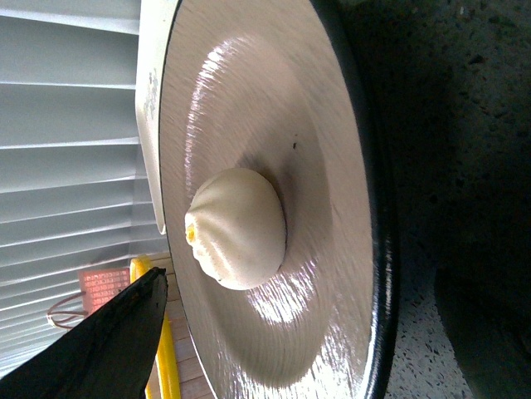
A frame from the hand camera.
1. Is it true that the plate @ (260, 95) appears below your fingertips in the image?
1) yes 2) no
2)
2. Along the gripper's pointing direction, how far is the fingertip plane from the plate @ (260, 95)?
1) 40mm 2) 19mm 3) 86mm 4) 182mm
3)
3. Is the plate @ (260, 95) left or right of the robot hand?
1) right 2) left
2)
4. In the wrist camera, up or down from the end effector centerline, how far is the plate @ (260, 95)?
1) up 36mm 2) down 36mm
1)
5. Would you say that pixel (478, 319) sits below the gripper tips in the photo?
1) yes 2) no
1)
